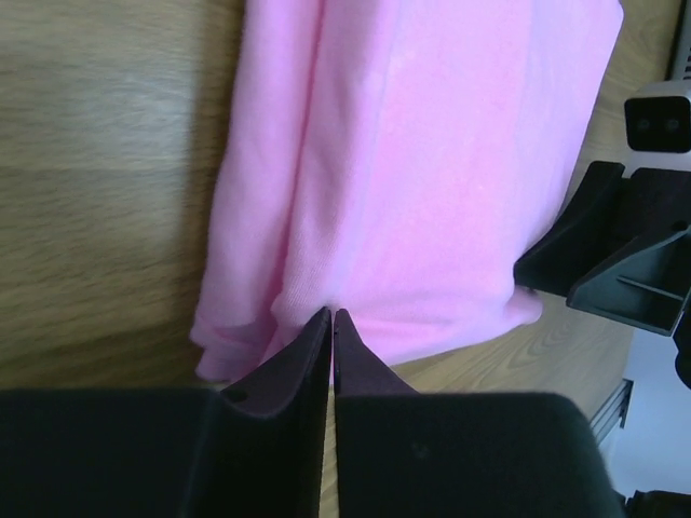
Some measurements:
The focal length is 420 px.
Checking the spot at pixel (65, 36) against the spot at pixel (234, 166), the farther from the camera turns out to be the spot at pixel (234, 166).
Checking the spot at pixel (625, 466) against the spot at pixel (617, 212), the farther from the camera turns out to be the spot at pixel (625, 466).
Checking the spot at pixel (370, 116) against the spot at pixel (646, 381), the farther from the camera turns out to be the spot at pixel (646, 381).
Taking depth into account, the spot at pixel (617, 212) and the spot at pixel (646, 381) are 58.6 cm apart.
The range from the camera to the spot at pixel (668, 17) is 43.2 cm.
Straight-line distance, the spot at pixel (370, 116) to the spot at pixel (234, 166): 4.5 cm.
